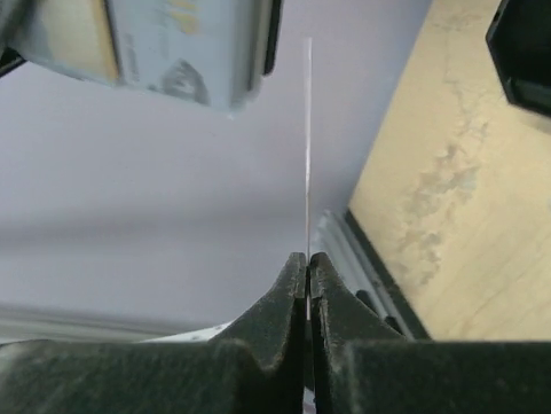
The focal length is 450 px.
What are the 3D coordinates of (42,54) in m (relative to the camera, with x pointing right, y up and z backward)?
(-0.113, 0.074, -0.228)

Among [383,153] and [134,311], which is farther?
[134,311]

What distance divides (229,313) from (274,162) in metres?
0.302

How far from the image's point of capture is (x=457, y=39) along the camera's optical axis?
1.650ft

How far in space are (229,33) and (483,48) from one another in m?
0.374

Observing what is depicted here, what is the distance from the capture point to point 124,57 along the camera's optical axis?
0.208 meters

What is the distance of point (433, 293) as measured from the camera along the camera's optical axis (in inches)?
18.04

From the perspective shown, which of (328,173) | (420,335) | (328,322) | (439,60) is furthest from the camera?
(328,173)

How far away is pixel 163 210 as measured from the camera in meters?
0.707

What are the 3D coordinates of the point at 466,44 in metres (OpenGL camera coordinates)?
(0.214, 0.182, -0.486)

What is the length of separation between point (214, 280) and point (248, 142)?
0.254 meters

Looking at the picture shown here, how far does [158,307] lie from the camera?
79.3 centimetres

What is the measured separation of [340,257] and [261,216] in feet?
0.485

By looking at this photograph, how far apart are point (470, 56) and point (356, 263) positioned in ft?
1.003

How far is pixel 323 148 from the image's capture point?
702mm

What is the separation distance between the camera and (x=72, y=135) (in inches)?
24.88

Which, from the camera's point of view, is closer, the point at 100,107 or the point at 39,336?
the point at 100,107

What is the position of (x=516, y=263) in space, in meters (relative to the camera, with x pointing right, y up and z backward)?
(0.201, -0.047, -0.359)

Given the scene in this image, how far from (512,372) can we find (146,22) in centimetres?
19.6

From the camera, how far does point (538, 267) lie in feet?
1.103

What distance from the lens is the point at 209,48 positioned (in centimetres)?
18.9

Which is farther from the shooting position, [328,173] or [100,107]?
[328,173]

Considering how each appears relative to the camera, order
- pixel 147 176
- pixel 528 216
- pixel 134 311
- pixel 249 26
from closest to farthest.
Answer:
1. pixel 249 26
2. pixel 528 216
3. pixel 147 176
4. pixel 134 311
